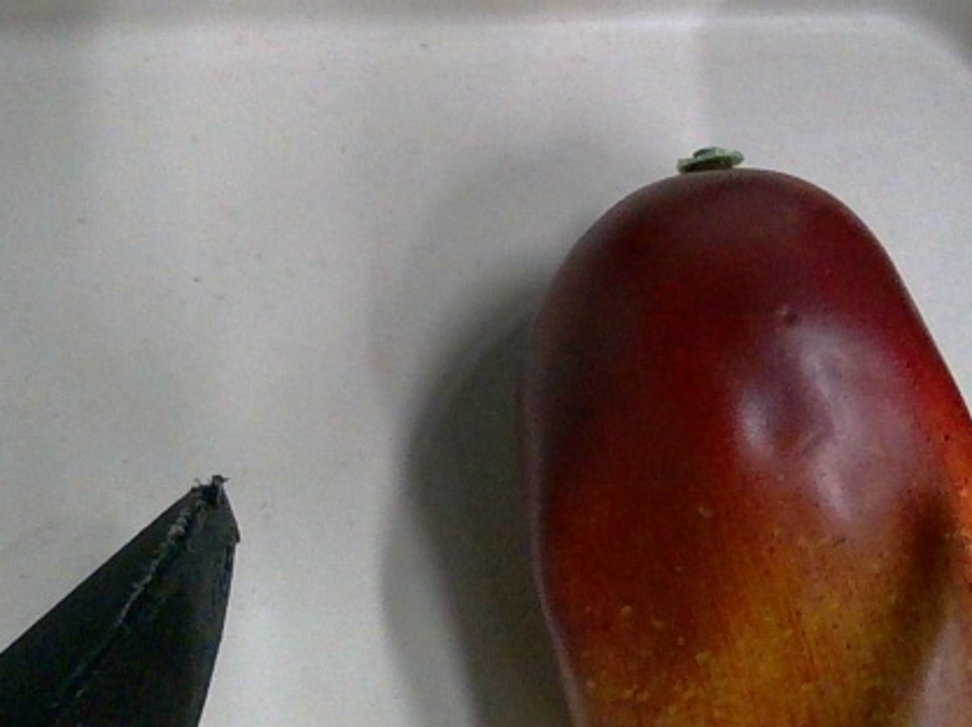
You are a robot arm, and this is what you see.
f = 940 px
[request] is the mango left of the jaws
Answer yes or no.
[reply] no
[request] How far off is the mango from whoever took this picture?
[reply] 10.1 cm
